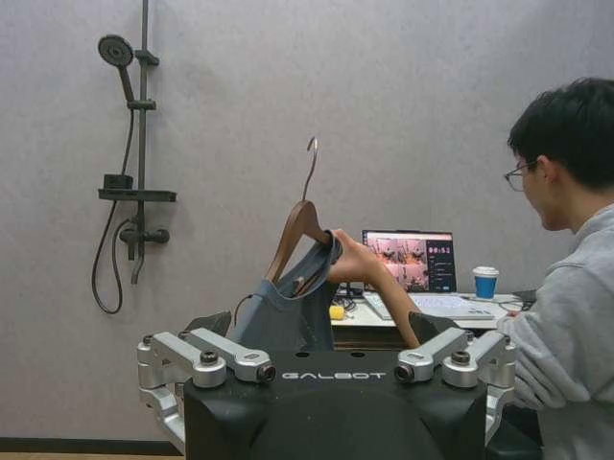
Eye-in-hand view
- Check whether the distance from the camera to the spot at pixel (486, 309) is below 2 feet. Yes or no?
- no
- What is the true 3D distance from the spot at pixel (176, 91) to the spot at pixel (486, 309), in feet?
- 4.8 feet
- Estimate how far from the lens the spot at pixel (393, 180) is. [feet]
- 4.6 feet
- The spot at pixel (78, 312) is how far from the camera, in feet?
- 4.6 feet
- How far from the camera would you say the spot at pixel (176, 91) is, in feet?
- 4.5 feet
